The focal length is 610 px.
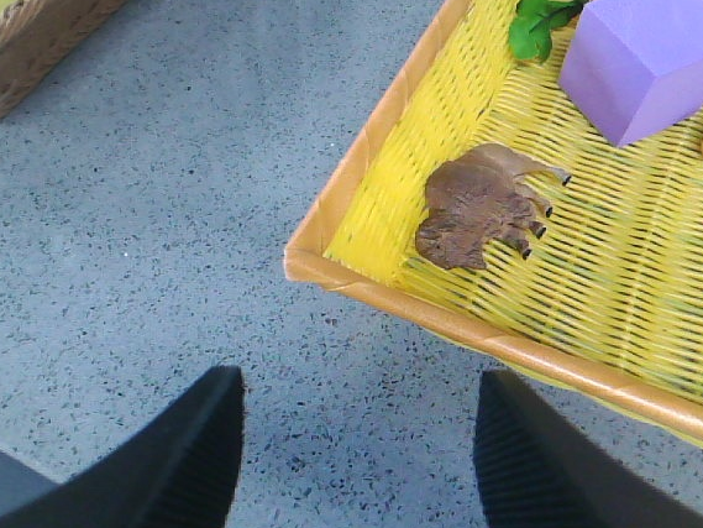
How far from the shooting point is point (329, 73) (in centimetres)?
39.0

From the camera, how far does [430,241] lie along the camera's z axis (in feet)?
0.934

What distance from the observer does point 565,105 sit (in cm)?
36.1

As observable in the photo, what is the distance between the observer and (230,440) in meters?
0.105

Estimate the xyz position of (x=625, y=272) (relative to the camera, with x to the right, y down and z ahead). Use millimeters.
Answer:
(134, 4, 296)

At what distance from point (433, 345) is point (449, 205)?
67 mm

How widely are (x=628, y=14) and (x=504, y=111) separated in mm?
79

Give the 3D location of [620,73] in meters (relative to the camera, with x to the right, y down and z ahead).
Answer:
(0.140, -0.099, 0.316)

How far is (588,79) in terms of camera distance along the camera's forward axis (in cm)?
34.1

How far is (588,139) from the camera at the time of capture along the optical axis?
34.7 centimetres

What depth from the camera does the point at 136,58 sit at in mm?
396

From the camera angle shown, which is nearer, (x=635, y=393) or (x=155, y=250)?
(x=635, y=393)

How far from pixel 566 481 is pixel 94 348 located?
10.46 inches

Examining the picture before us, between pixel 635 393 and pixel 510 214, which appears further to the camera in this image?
pixel 510 214

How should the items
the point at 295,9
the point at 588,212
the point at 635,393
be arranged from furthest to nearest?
the point at 295,9 > the point at 588,212 > the point at 635,393

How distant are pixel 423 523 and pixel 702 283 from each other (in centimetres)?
17.6

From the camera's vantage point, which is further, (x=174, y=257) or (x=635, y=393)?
(x=174, y=257)

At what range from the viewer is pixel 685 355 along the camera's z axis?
0.893 feet

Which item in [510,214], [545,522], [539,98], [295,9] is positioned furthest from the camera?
[295,9]

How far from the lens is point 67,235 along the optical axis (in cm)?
33.0

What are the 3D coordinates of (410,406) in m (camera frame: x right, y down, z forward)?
(0.027, 0.064, 0.274)

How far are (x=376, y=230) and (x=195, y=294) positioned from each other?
10.2cm

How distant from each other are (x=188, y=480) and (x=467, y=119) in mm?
289
